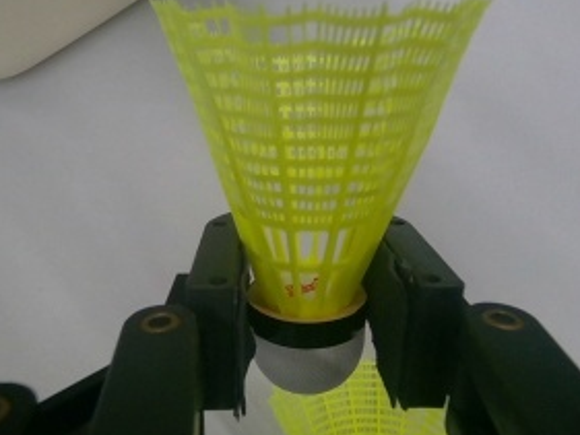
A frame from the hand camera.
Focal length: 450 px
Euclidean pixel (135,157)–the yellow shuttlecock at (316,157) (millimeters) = 148
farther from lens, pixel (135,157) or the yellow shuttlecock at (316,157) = pixel (135,157)
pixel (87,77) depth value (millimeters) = 206
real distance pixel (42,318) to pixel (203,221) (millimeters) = 77
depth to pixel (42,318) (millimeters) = 178
